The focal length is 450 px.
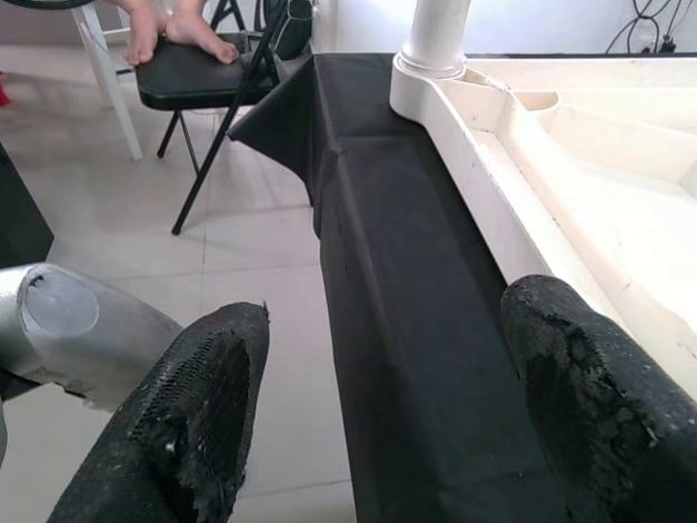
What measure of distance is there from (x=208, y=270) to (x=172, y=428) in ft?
3.56

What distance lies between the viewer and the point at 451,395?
21.7 cm

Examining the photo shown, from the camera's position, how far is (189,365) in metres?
0.07

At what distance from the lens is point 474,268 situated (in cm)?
27.4

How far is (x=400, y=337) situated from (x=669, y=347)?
0.387 feet

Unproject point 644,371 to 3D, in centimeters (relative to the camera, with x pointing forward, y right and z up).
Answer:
(6.4, 4.1, -1.5)

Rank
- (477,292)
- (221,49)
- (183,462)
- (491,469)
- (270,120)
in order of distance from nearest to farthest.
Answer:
1. (183,462)
2. (491,469)
3. (477,292)
4. (270,120)
5. (221,49)

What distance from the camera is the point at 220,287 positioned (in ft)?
3.49

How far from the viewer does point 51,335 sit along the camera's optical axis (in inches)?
12.34

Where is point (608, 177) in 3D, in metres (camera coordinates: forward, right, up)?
(0.334, 0.192, 0.062)

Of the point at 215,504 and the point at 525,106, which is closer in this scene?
the point at 215,504

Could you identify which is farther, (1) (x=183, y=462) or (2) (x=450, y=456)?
(2) (x=450, y=456)

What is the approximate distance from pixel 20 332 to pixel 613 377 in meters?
0.35

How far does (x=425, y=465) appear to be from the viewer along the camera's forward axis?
7.74 inches

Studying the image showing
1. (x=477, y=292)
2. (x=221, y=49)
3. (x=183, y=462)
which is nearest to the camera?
(x=183, y=462)

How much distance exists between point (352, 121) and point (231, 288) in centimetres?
76.0

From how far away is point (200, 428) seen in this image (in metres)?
0.07

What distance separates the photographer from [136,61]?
118.9cm

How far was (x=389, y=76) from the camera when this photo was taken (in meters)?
0.44

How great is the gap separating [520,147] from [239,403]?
1.025 ft

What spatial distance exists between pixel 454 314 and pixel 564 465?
0.18 m

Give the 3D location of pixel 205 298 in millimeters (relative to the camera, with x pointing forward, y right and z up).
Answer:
(1037, -328, -85)
